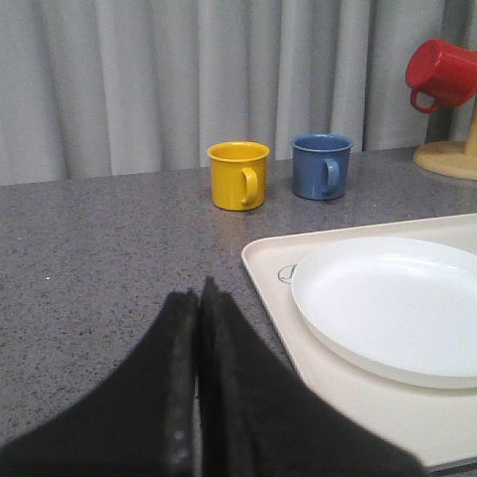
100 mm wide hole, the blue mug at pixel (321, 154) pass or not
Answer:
Yes
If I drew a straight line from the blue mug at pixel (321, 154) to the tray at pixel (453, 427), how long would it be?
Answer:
353 mm
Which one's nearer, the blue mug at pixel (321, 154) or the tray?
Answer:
The tray
